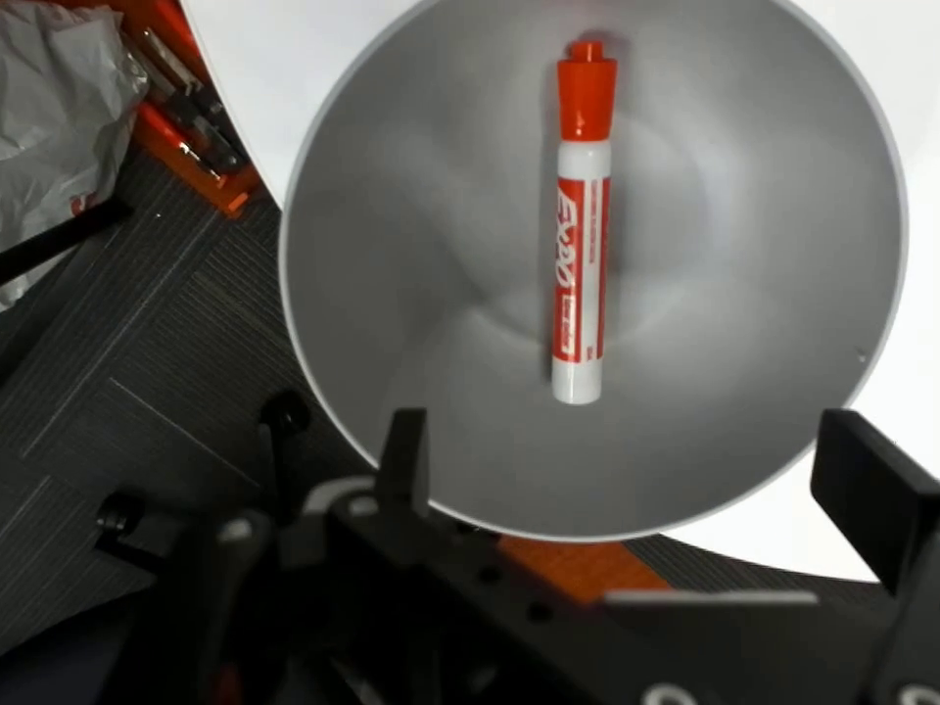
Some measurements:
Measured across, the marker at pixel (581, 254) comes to 1.6 centimeters.
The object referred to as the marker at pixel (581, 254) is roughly 11.9 centimeters long.
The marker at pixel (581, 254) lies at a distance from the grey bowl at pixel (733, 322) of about 6.3 centimeters.
